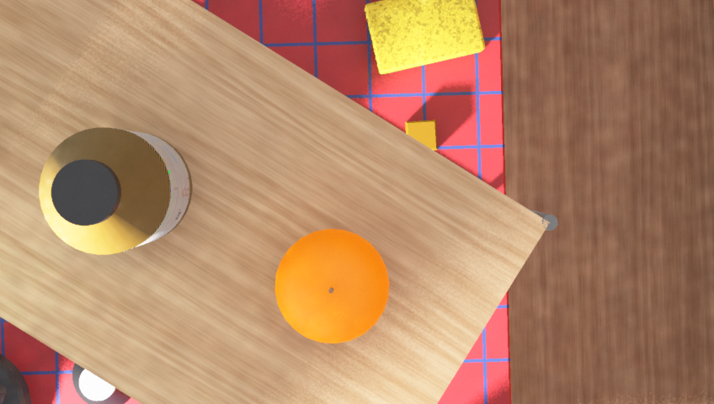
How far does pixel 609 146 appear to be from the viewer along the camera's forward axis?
236.0 cm

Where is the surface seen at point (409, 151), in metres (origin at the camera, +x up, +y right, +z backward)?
(0.028, 0.029, -0.966)

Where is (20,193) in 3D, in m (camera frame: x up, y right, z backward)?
(0.005, -0.188, -0.967)

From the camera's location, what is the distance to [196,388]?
969mm

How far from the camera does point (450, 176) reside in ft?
3.172

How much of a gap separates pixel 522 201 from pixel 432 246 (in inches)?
55.38

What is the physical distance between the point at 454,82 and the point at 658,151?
2.809 ft

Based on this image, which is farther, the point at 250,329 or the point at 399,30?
the point at 399,30

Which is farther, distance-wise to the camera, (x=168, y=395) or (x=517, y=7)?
(x=517, y=7)

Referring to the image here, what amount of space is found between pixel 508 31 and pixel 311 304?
4.891 ft

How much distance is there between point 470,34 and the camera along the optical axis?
1533 millimetres

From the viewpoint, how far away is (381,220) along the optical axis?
3.173 ft

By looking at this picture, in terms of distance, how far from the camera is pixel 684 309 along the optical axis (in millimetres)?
2365

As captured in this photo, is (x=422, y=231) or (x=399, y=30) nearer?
(x=422, y=231)

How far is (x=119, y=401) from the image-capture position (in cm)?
145.8

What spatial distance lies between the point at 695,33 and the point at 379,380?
4.908 feet

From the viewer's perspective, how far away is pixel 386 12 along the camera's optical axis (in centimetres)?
153.3

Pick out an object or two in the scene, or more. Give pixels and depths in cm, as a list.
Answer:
- sponge (422, 32): 153.3 cm
- cube (423, 132): 154.3 cm
